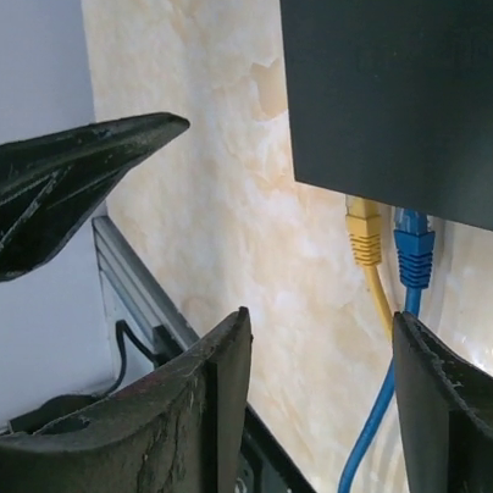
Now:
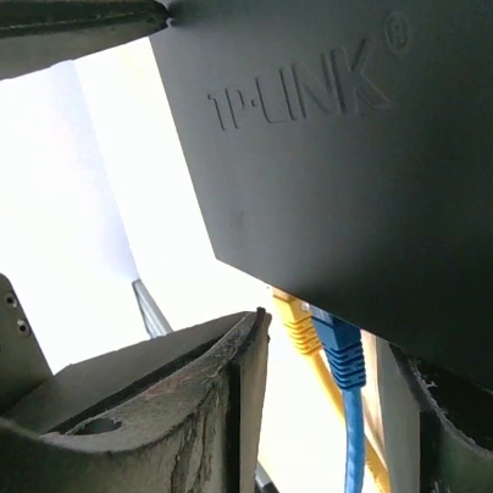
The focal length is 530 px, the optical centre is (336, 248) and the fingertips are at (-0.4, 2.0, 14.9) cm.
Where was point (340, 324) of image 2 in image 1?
[425, 235]
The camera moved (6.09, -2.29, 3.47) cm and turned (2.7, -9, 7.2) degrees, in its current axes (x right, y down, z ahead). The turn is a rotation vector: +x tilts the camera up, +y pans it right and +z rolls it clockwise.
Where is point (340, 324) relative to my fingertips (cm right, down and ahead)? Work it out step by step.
Same point in image 1: (425, 235)
Lens distortion: small
Without the rotation = (425, 235) rotated by (-2.7, 9, -7.2) degrees = (513, 243)
Shift in x = 513 - 340 = 173 px
Pixels from centre = 513 - 336 = 177 px
Depth = (focal length * move right - pixels from centre * move ahead) / shift = (530 * 6.09 - 177 * 3.47) / 173 = (3227.7 - 614.19) / 173 = 2613.51 / 173 = 15.1 cm
Right of the camera = (x - centre x) * depth / focal length = (340 - 336) * 15.1 / 530 = 0.1 cm
Down from the camera = (y - centre y) * depth / focal length = (324 - 248) * 15.1 / 530 = 2.2 cm
From the fingertips = (right, down, depth) - fingertips = (0.1, 2.2, 15.1) - (-0.4, 2.0, 14.9) = (0.5, 0.2, 0.2) cm
Between the fingers? yes
